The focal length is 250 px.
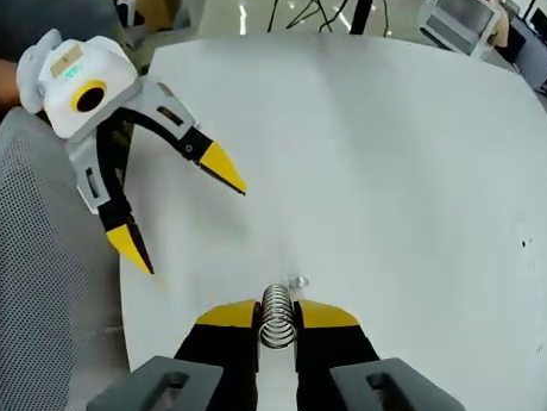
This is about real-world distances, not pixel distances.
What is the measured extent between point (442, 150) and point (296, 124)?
23.1cm

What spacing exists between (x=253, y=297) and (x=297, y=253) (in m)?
0.063

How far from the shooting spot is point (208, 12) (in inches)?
68.90

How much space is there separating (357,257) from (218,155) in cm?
17.4

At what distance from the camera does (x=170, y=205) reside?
0.874 feet

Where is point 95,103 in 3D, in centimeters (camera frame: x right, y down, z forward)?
(-12.0, -6.7, 12.9)

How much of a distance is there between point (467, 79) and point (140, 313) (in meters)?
0.754

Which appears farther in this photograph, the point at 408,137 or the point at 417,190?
the point at 408,137

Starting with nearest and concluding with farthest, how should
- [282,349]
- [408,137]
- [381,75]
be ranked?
[282,349], [408,137], [381,75]

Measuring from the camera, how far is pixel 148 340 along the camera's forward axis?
0.210m

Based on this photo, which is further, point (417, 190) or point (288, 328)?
point (417, 190)

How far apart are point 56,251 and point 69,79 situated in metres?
0.182

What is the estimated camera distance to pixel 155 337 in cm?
21.1

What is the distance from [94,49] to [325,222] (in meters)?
0.258

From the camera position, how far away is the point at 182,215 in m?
0.263

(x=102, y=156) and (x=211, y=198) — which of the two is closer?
(x=102, y=156)

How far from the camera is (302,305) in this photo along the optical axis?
108mm

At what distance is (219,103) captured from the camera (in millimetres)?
326

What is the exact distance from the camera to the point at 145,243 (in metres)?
0.248

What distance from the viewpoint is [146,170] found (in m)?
0.282

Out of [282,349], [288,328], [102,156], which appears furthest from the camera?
[282,349]

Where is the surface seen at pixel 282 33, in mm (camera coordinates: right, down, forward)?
(19, -329, 406)

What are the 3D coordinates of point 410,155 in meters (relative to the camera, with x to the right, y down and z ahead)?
(0.191, -0.067, 0.308)
